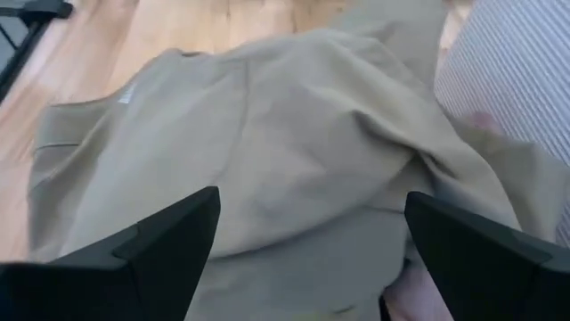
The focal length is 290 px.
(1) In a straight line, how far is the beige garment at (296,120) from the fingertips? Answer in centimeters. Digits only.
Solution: 4.0
